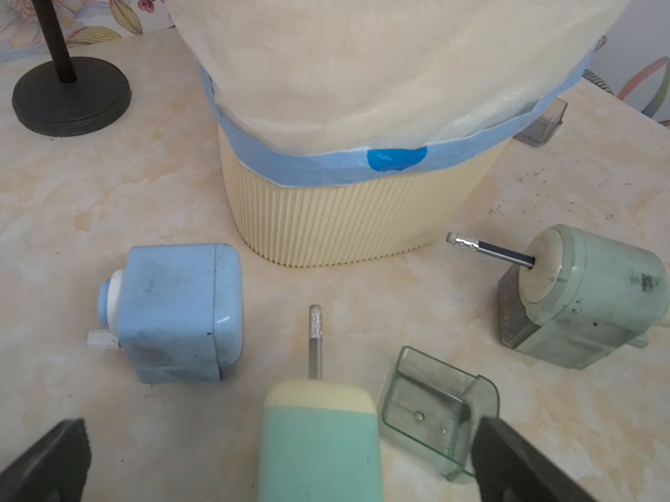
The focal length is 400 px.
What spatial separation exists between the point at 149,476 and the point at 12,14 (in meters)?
0.451

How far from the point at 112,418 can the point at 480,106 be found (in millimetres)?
267

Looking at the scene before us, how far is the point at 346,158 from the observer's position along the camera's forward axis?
0.215 metres

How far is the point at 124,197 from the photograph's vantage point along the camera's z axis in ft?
1.067

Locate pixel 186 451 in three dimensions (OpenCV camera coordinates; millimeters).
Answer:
(-89, 110, 237)

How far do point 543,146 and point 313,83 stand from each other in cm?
37.4

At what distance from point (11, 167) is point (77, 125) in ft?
0.219

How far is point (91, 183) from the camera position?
0.327 meters

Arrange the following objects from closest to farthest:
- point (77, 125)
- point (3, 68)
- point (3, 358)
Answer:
point (3, 358) → point (77, 125) → point (3, 68)

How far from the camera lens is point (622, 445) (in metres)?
0.298

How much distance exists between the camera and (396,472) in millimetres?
257

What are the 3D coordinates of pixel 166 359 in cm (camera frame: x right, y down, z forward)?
(-9.5, 5.6, 21.9)

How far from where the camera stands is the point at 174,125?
0.385m

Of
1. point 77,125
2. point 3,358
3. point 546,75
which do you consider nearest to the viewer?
point 546,75

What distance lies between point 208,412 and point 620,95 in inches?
27.29

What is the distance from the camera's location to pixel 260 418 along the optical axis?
10.06 inches

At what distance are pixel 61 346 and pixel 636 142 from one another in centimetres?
60.6

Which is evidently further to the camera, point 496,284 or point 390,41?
point 496,284

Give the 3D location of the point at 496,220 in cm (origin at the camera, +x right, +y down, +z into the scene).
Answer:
(14.5, -2.8, 39.1)

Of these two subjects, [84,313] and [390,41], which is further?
[84,313]

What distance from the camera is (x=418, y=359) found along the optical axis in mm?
275

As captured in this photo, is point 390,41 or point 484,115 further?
point 484,115

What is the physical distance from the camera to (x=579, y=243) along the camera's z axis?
10.34 inches
